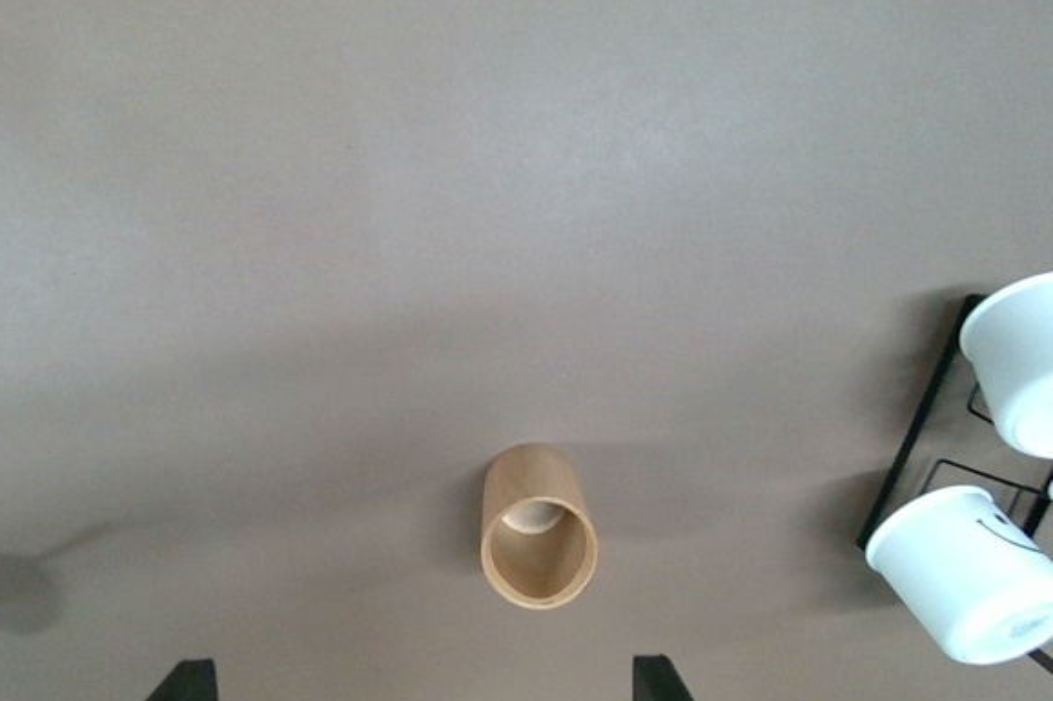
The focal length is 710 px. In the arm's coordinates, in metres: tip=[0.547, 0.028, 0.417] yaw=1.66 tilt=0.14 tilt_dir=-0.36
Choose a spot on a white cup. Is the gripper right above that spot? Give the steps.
White cup: at (962, 565)
Spot straight below the gripper: (487, 359)
Offset right in the picture ≈ 0.311 m
Offset up in the picture ≈ -0.111 m
Picture right, in the arm's axes = (cos(yaw), sin(yaw)) = (cos(1.66), sin(1.66)) = (-0.089, 0.996)
Picture up, in the arm's axes = (-sin(yaw), cos(yaw)) = (-0.996, -0.089)
Move = offset right × picture right + offset up × picture up = 0.311 × (-0.089, 0.996) + (-0.111) × (-0.996, -0.089) = (0.083, 0.320) m
New position = tip + move = (0.547, 0.028) + (0.083, 0.320) = (0.630, 0.348) m
Distance to move = √(0.083² + 0.320²) = 0.331 m
Lined up (within 0.02 m)? 0.331 ≥ 0.02, so no
